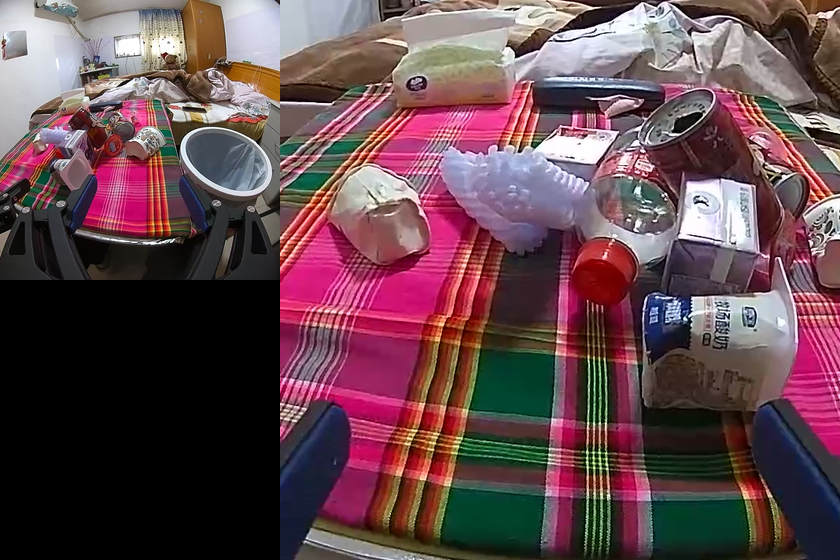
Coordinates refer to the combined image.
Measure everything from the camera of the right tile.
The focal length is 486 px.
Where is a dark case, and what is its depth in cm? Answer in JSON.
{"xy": [600, 93], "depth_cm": 49.8}
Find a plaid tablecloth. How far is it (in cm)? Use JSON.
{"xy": [399, 384], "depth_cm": 21.2}
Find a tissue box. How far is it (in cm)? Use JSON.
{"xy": [454, 69], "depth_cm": 50.2}
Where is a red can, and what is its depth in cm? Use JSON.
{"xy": [702, 140], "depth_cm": 21.4}
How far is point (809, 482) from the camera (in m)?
0.077
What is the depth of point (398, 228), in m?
0.280
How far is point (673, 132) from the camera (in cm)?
22.7
